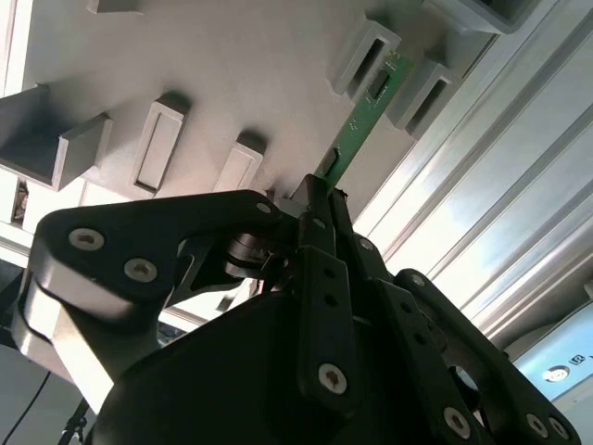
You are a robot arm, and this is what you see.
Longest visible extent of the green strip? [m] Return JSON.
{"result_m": 0.059}
